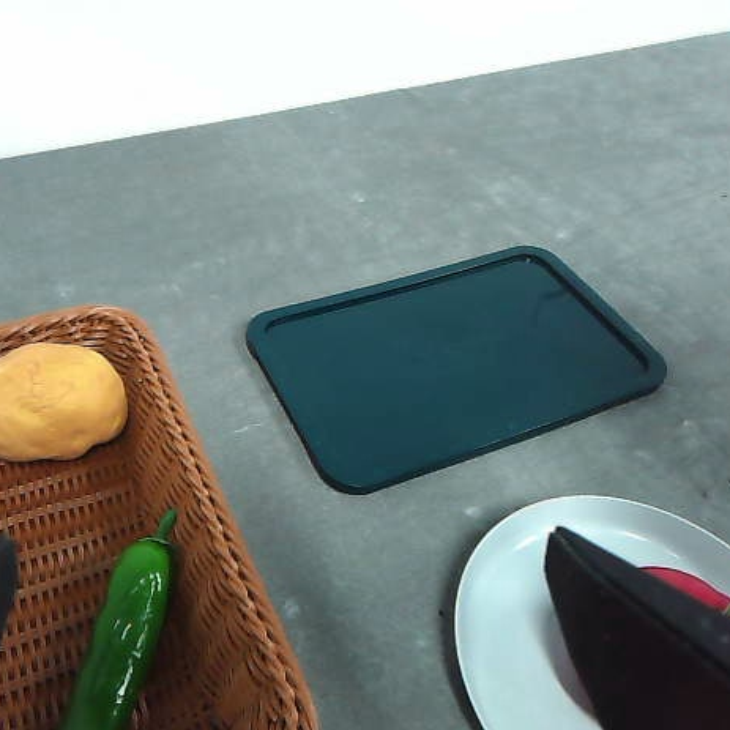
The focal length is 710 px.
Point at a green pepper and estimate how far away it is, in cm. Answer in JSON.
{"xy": [119, 636], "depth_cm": 32.8}
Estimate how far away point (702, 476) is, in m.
0.462
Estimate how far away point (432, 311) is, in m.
0.554
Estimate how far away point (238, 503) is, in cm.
43.0
